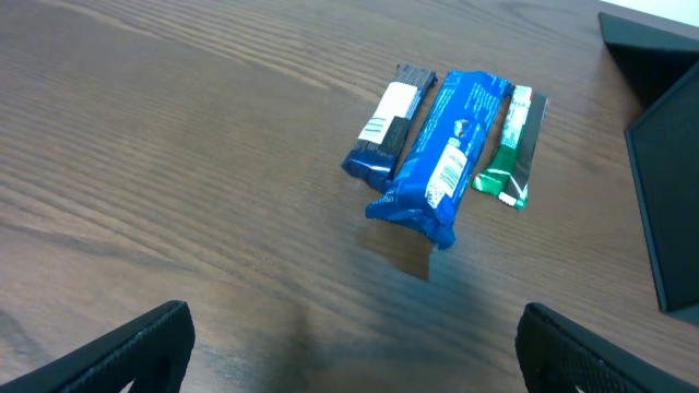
what depth is the spot at [631, 357] at About 6.5 cm
What's farther from the viewpoint: the spot at [80, 202] or the spot at [187, 42]? The spot at [187, 42]
Is the spot at [150, 54] nearer to the camera than the spot at [434, 197], or the other way round? The spot at [434, 197]
please estimate depth for the spot at [638, 82] About 37.9 cm
Would the spot at [533, 237] be more than 50 cm from the camera in this shot? Answer yes or no. No
